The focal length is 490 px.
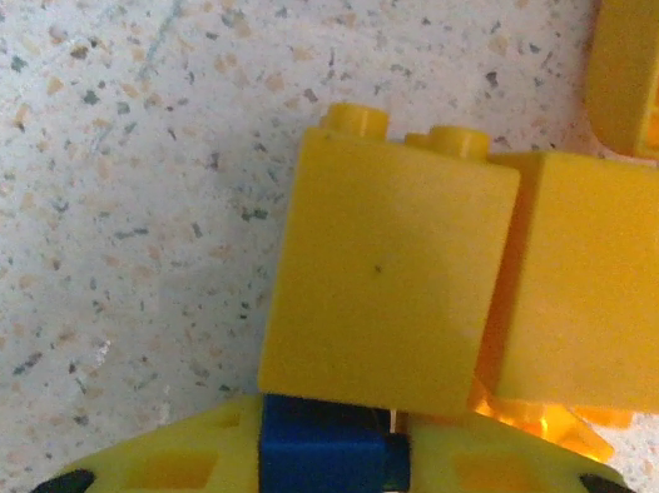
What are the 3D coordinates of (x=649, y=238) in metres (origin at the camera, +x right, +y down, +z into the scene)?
(0.047, -0.001, 0.072)

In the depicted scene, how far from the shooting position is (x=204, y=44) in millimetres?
92

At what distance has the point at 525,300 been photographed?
0.072 metres

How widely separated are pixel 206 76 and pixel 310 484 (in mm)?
74

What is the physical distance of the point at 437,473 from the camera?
0.207ft

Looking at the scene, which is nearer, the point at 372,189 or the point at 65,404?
the point at 372,189

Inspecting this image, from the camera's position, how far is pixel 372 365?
71 millimetres

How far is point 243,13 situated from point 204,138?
0.025 metres

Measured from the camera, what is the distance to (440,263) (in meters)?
0.069

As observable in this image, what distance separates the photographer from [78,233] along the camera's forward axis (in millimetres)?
95

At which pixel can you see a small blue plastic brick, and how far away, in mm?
(321, 474), 74 mm

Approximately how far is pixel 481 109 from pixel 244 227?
0.175 ft

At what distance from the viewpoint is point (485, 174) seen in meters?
0.068

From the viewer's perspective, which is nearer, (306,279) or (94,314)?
(306,279)

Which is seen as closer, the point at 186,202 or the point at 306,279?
the point at 306,279

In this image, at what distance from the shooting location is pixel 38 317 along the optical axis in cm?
9.7

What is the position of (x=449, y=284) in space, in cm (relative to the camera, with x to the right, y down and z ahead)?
(1.7, 0.5, 7.0)

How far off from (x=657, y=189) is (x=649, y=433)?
0.073 meters

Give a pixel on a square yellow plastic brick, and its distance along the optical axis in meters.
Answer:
[383,282], 0.069 meters
